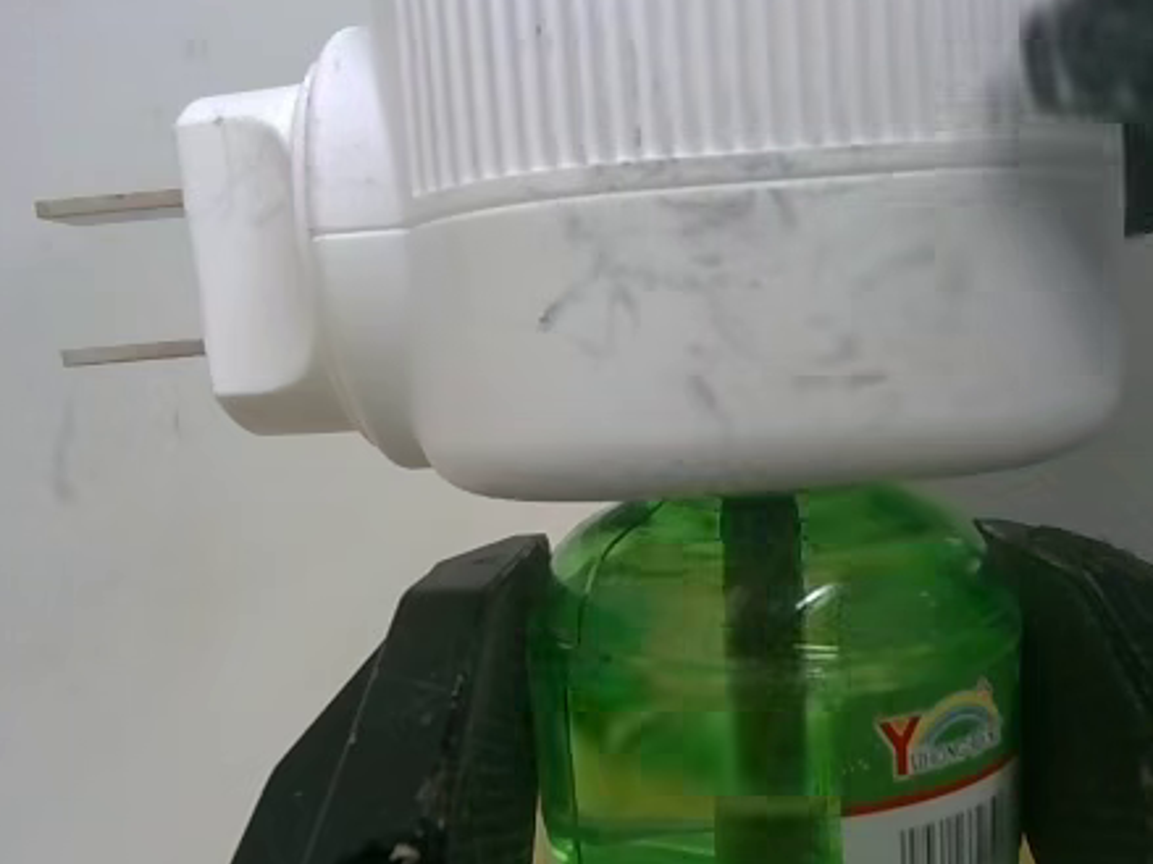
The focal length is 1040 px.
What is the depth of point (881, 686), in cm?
7.5
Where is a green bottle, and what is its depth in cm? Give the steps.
Pixel: (773, 678)
Edge pixels: (540, 757), (1017, 724)
Apparent size = √((1017 − 540)² + (757 − 724)²) = 478 px
Real size ≈ 3.8 cm
Distance = focal length × real size ÷ apparent size = 1040 × 3.8 ÷ 478 = 8.3 cm
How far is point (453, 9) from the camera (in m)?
0.06
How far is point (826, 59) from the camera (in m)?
0.06
